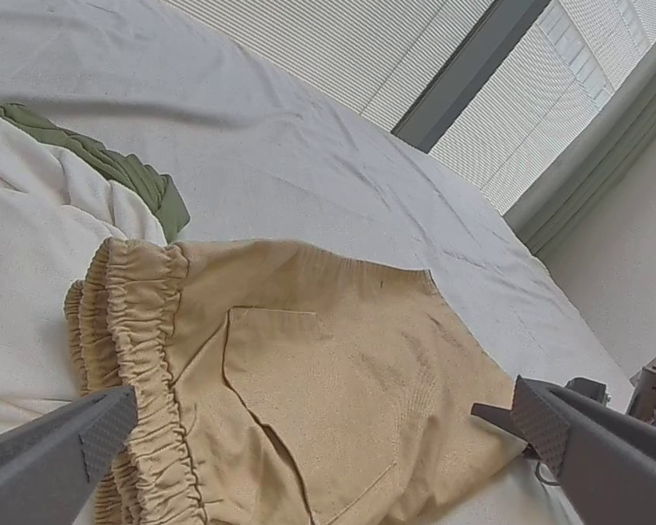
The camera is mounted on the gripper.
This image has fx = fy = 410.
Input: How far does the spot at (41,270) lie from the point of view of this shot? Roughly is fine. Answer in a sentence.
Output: The distance from the camera to the spot at (41,270) is 0.17 meters.
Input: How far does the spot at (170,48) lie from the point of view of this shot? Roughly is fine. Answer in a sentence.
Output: The distance from the camera to the spot at (170,48) is 0.60 meters.
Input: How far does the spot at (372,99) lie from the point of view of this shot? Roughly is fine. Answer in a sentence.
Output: The distance from the camera to the spot at (372,99) is 1.36 meters.
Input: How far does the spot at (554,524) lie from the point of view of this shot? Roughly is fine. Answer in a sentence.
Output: The distance from the camera to the spot at (554,524) is 0.36 meters.
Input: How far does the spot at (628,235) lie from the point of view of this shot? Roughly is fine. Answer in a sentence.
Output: The distance from the camera to the spot at (628,235) is 1.70 meters.
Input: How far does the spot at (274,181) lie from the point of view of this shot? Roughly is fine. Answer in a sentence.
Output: The distance from the camera to the spot at (274,181) is 0.50 meters.
